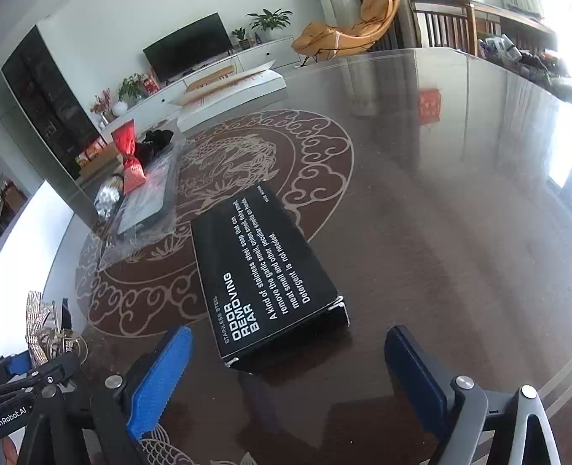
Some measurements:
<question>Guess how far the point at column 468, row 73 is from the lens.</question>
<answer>Roughly 32.3 cm</answer>
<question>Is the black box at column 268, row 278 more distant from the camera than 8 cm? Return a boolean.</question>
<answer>True</answer>
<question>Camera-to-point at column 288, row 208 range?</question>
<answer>Roughly 20.1 cm</answer>
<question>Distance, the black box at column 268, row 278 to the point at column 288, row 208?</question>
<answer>Roughly 9.2 cm</answer>
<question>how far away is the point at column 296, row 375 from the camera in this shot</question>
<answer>Roughly 11.8 cm</answer>
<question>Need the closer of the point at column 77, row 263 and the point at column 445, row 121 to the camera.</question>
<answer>The point at column 445, row 121</answer>
